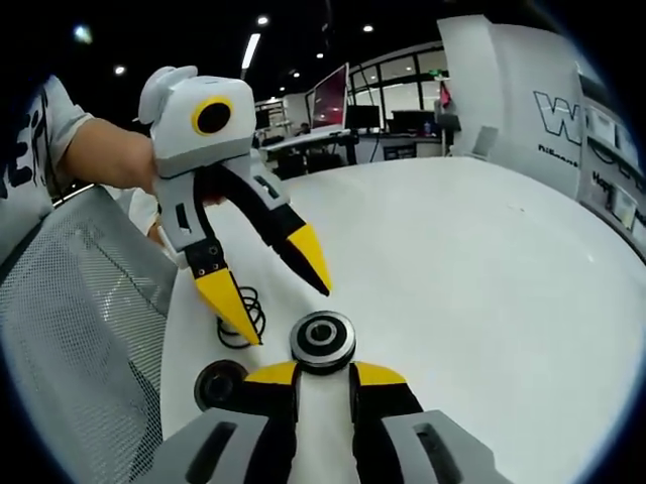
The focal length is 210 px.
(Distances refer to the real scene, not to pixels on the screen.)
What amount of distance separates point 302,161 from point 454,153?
7.625 feet

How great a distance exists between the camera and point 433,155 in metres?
1.954

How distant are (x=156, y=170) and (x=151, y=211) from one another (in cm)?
76.4

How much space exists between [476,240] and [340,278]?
18.6 cm

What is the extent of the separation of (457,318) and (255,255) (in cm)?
22.3

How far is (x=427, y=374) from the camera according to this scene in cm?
10.9

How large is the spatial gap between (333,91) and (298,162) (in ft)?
9.624

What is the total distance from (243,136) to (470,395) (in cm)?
23.0

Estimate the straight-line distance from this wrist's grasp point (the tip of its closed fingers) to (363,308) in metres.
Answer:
0.052

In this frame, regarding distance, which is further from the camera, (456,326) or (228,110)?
(456,326)

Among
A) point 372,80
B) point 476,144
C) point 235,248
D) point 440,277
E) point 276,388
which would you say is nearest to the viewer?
point 276,388

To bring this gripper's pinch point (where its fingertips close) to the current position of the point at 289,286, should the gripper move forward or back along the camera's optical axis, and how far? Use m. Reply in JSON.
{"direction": "forward", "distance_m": 0.071}

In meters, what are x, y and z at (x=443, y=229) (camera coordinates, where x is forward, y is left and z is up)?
(0.252, -0.158, 0.038)

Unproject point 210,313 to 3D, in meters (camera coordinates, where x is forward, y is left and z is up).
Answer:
(0.177, 0.108, -0.052)

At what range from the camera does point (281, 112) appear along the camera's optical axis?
4.179 meters

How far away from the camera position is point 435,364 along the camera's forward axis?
0.114m

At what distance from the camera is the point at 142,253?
0.216 m

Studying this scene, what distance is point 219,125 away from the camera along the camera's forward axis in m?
0.107

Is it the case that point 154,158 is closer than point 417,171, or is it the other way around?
point 154,158

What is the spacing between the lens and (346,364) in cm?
12.3

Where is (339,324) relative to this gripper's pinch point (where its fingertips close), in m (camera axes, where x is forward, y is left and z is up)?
(0.006, -0.005, 0.019)

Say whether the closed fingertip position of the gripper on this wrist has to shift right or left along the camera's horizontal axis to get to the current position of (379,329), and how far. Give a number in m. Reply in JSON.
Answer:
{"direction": "right", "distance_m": 0.035}

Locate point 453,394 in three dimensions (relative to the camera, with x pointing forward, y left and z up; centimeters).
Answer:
(9.3, -7.9, -8.4)

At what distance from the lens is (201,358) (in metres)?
0.135

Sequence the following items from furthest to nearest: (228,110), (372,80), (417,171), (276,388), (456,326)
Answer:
1. (372,80)
2. (417,171)
3. (456,326)
4. (228,110)
5. (276,388)

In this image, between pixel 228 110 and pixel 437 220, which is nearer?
pixel 228 110

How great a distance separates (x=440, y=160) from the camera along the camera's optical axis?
0.684 meters
